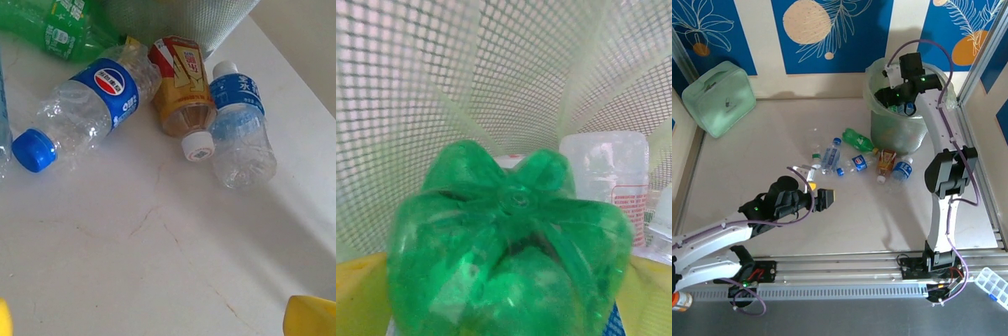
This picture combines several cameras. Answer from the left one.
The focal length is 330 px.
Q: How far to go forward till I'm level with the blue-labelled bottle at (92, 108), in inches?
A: 7.5 in
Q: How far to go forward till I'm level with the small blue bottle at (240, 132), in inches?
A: 10.3 in
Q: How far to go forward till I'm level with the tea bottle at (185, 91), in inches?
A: 10.4 in
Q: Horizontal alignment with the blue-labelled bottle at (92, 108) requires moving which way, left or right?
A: left
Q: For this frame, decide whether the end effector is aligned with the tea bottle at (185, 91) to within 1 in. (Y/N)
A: N
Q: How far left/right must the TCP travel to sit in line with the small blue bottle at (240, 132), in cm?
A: 9.8 cm right
